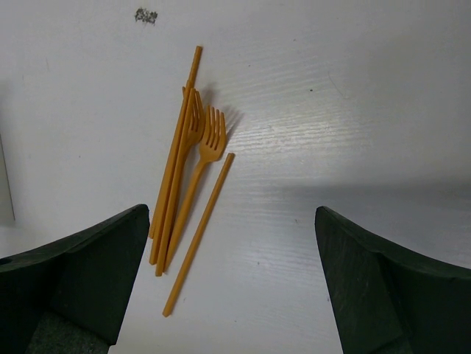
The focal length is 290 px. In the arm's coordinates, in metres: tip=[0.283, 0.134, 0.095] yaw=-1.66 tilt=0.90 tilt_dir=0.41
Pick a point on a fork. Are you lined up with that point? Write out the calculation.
Fork: pixel (213, 143)
Where the gripper would land if lowered straight down: (289, 190)
Offset right in the image ≈ -0.066 m
Offset up in the image ≈ 0.035 m
Image right, in the arm's axes = (cos(yaw), sin(yaw)) = (cos(-1.66), sin(-1.66)) = (-0.089, -0.996)
Image up, in the arm's axes = (-sin(yaw), cos(yaw)) = (0.996, -0.089)
Move = offset right × image right + offset up × image up = -0.066 × (-0.089, -0.996) + 0.035 × (0.996, -0.089) = (0.041, 0.063) m
Goal = tip + move = (0.283, 0.134) + (0.041, 0.063) = (0.324, 0.197) m
Length of the move = √(0.041² + 0.063²) = 0.075 m
Lined up (within 0.02 m)? 0.075 ≥ 0.02, so no
